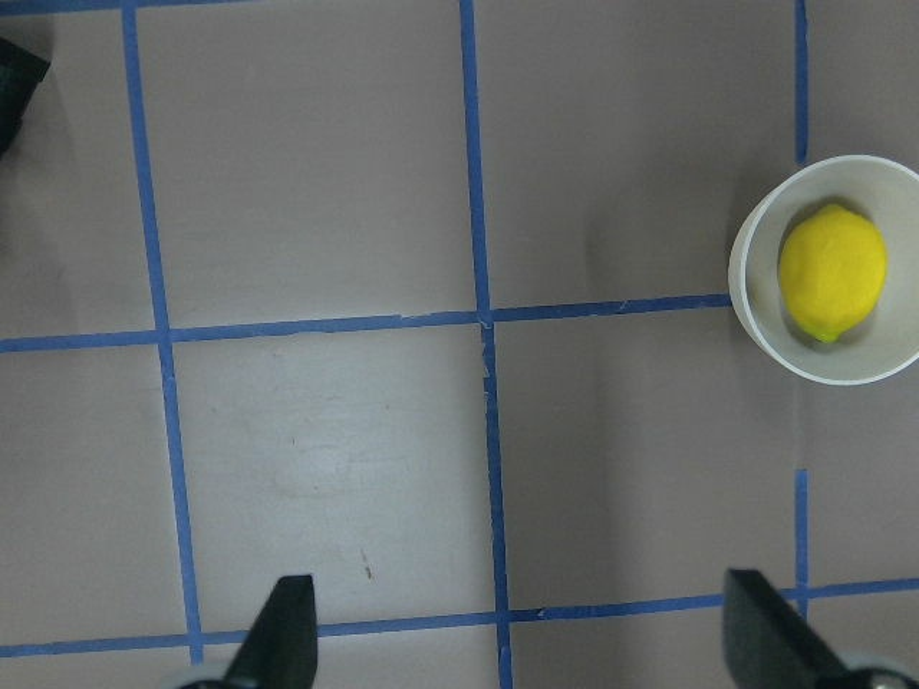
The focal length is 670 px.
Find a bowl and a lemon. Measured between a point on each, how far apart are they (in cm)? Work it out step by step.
Bowl: pixel (876, 187), depth ≈ 45.2 cm
Lemon: pixel (834, 254), depth ≈ 44.6 cm
Offset across the image ≈ 5.7 cm
Depth offset = 45.2 − 44.6 = 0.6 cm
Total distance = √(offset across the image² + depth offset²) = √(5.7² + 0.6²) = 5.7 cm
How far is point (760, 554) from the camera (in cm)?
52.6
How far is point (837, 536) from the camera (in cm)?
52.7
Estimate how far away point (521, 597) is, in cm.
52.4
